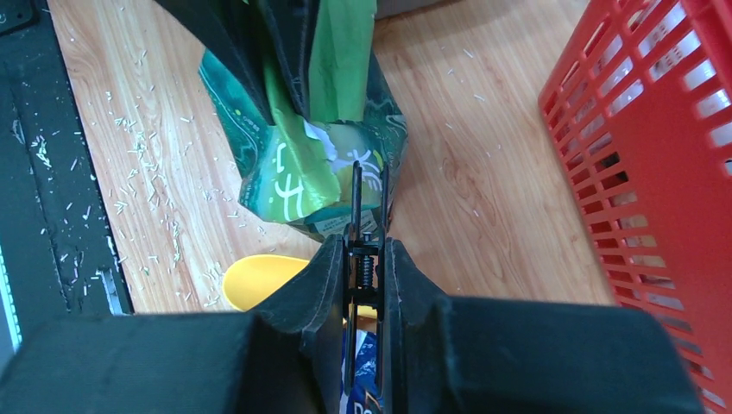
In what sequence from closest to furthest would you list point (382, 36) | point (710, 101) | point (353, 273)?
1. point (353, 273)
2. point (710, 101)
3. point (382, 36)

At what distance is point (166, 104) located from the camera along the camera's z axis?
411 mm

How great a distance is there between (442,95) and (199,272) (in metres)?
0.313

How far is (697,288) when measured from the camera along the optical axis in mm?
223

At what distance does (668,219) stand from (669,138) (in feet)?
0.180

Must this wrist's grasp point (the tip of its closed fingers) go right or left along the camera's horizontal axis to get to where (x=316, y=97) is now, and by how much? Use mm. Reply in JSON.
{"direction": "left", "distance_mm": 22}

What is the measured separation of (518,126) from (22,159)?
0.541 m

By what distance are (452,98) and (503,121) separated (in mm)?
57

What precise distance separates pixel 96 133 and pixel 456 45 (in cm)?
41.0

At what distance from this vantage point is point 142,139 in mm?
407

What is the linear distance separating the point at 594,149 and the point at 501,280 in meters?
0.144

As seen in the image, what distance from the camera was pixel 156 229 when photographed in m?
0.393

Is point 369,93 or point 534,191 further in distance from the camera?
point 534,191

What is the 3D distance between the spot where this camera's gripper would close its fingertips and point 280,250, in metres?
0.245

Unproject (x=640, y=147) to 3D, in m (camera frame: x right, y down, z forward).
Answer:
(0.176, -0.037, 0.232)

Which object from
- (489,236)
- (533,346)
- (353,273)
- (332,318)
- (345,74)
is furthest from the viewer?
(489,236)

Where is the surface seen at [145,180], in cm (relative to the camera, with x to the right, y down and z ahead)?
(-23.6, -2.7, 40.1)

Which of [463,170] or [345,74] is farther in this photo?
[463,170]

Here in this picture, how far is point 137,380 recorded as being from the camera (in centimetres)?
3.1

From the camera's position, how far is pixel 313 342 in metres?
0.057

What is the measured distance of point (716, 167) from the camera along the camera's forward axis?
0.182 m

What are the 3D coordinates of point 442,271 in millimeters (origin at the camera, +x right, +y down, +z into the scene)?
(79, 65, 365)

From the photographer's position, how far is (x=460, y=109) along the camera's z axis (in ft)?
1.262

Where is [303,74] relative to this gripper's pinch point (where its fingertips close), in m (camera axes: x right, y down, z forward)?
(-0.024, -0.085, 0.040)

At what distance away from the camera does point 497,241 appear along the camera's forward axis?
36.5cm

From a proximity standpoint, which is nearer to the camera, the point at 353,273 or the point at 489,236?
the point at 353,273

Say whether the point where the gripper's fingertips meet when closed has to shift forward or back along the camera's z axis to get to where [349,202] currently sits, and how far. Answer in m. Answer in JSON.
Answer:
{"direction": "forward", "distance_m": 0.047}
